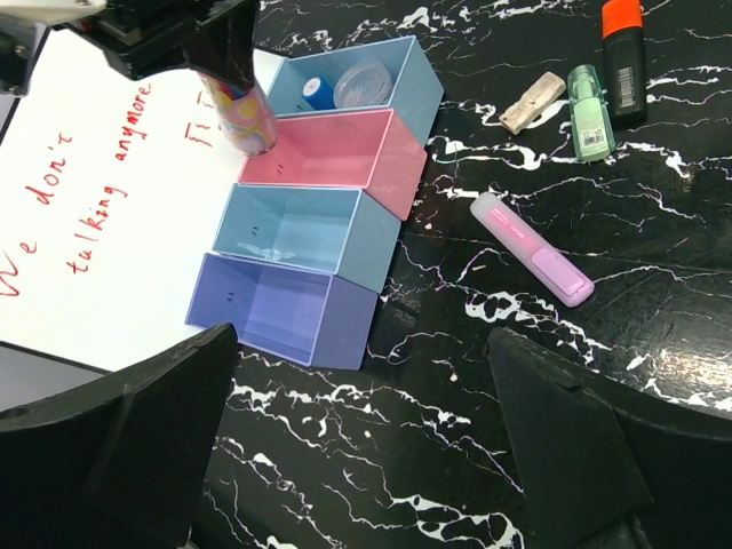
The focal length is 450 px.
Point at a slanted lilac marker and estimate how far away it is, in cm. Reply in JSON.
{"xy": [532, 251], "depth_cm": 33.0}
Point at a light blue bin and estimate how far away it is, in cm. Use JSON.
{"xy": [334, 231], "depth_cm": 45.9}
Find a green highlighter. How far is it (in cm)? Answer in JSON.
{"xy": [593, 136], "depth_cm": 33.1}
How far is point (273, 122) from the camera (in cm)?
39.6
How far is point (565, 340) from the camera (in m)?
0.314
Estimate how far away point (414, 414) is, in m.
0.359
